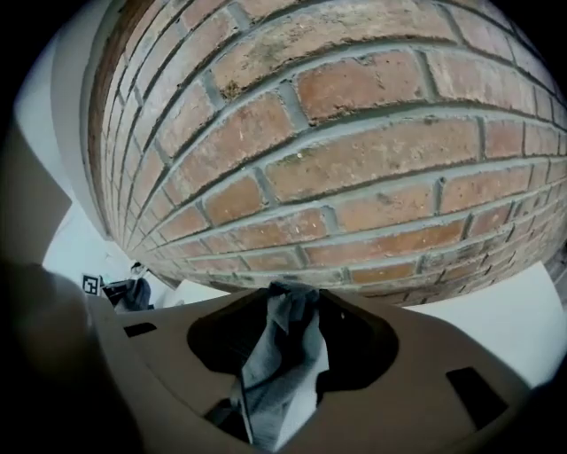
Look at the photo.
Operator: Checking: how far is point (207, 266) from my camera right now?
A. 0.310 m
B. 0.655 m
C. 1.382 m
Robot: A.
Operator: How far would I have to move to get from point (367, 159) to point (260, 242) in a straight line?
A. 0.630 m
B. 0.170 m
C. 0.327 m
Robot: B.
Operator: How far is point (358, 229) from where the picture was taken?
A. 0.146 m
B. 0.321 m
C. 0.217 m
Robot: A.
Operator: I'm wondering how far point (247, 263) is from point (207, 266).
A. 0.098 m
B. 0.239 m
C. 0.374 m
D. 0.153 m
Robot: D.
